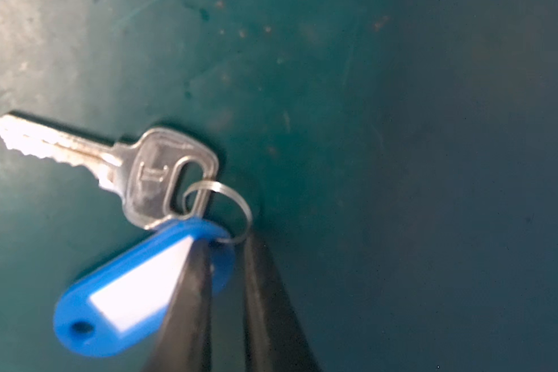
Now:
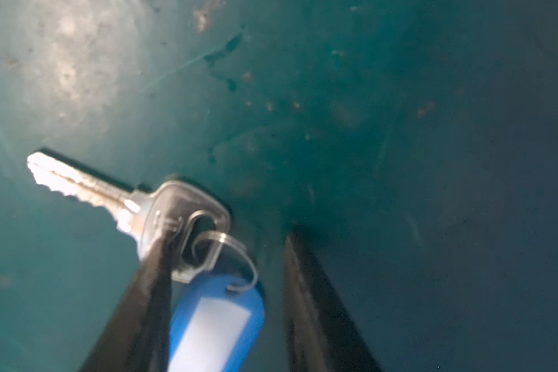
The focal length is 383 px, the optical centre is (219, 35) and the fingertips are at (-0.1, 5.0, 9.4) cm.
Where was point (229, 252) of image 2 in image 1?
[220, 200]
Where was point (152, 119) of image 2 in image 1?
[124, 58]
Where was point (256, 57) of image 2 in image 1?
out of view
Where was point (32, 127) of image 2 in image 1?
out of view
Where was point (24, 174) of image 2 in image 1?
out of view
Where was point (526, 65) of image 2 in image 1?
out of view
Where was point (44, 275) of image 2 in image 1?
[5, 259]
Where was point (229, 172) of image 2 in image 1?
[206, 106]
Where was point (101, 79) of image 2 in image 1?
[70, 20]
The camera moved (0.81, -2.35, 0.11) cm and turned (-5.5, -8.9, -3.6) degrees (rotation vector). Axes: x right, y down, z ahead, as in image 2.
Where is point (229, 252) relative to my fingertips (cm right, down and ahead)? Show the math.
In image 1: (220, 200)
Lens distortion: small
Without the rotation = (220, 200) rotated by (5.5, 8.9, 3.6) degrees = (270, 161)
Parallax in y = 161 - 252 = -91 px
Pixels from centre = 161 - 35 = 126 px
Depth = (focal length * move down - pixels from centre * move ahead) / parallax = (383 * (-2.35) - 126 * 0.11) / (-91) = (-900.05 - 13.86) / (-91) = -913.91 / (-91) = 10.0 cm
Right of the camera ~ 0.2 cm
Down from the camera ~ 5.3 cm
Offset = (right, down, depth) - fingertips = (0.2, 5.3, 10.0) - (-0.1, 5.0, 9.4) = (0.3, 0.3, 0.6) cm
Would closing now pinch that exact spot? yes
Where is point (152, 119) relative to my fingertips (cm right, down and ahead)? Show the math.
In image 1: (124, 58)
Lens distortion: small
Without the rotation = (124, 58) rotated by (5.5, 8.9, 3.6) degrees = (185, 17)
Parallax in y = 17 - 119 = -102 px
Pixels from centre = 17 - 35 = -18 px
Depth = (focal length * move down - pixels from centre * move ahead) / parallax = (383 * (-2.35) - (-18) * 0.11) / (-102) = (-900.05 - (-1.98)) / (-102) = -898.07 / (-102) = 8.8 cm
Right of the camera = (x - centre x) * depth / focal length = (152 - 219) * 8.8 / 383 = -1.5 cm
Down from the camera = (y - centre y) * depth / focal length = (119 - 35) * 8.8 / 383 = 1.9 cm
Offset = (right, down, depth) - fingertips = (-1.5, 1.9, 8.8) - (-0.1, 5.0, 9.4) = (-1.4, -3.1, -0.6) cm
Would closing now pinch that exact spot? no
